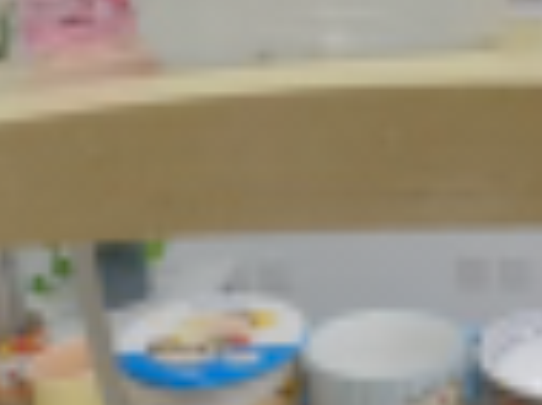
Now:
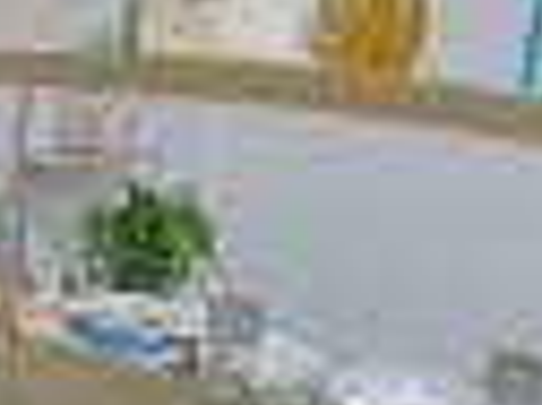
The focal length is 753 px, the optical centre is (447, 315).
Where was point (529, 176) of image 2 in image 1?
hidden
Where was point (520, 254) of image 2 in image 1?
hidden
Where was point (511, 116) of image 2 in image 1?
out of view
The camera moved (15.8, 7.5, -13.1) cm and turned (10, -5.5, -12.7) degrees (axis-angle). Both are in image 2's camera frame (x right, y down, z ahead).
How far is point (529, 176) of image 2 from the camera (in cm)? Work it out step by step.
In image 1: hidden, so can't triangulate
Estimated depth ≈ 196.6 cm
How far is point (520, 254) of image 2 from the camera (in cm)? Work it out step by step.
In image 1: hidden, so can't triangulate
Estimated depth ≈ 201.3 cm
